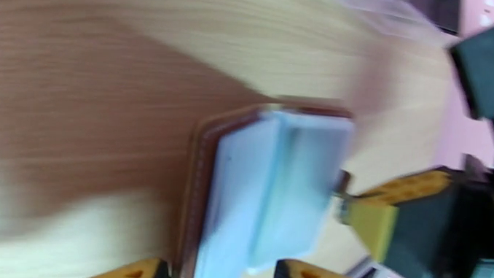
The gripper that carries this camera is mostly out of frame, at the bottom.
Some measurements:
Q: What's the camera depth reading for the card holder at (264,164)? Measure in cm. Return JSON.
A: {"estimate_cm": 14.1}
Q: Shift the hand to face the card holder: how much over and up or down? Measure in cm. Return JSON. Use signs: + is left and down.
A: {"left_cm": -2.1, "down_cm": -0.2}
